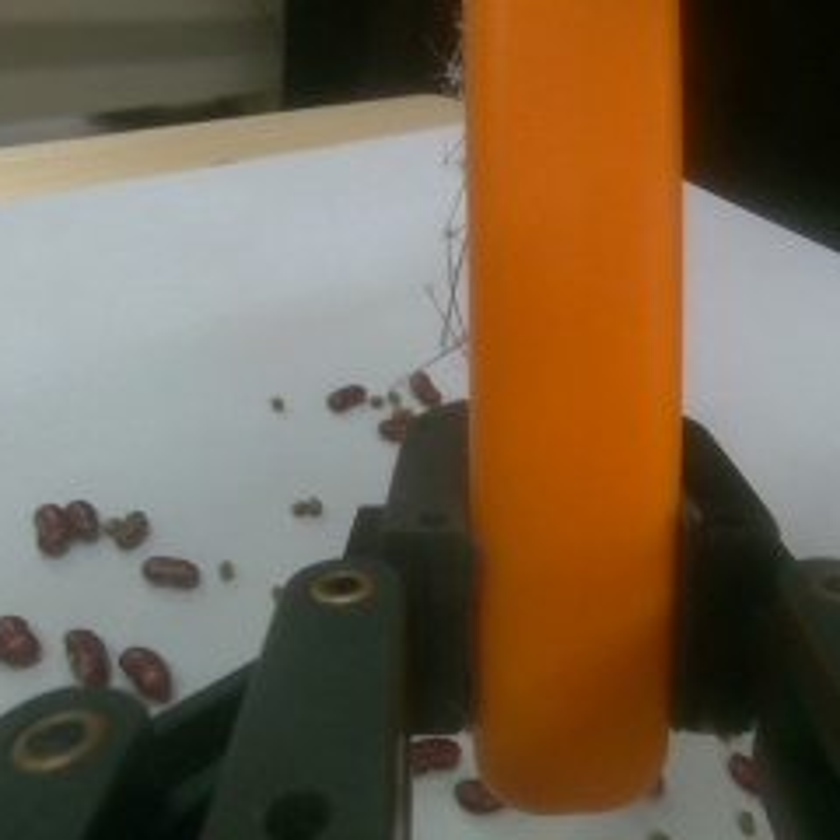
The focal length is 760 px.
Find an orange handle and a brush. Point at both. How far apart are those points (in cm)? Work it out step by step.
Orange handle: pixel (575, 351), depth ≈ 7.4 cm
Brush: pixel (575, 418), depth ≈ 7.5 cm
Gap in the image plane ≈ 0.6 cm
Depth gap = 7.5 - 7.4 = 0.1 cm
Distance = sqrt(gap in the image plane^2 + depth gap^2) = sqrt(0.6^2 + 0.1^2) = 0.6 cm
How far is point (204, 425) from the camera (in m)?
0.255
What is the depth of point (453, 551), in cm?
7.6
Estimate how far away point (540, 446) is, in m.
0.076
